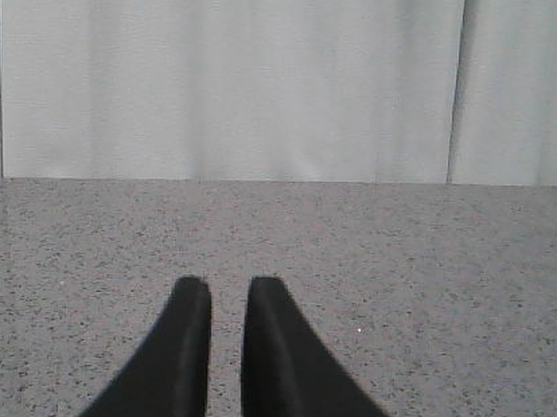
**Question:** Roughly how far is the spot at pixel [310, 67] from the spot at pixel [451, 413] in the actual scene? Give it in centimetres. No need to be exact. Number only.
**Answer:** 34

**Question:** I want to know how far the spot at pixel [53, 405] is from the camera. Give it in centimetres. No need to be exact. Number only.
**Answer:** 35

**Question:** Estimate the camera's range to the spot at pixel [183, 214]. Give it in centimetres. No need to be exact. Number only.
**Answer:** 57

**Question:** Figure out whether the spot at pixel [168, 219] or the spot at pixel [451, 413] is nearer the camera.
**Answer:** spot at pixel [451, 413]

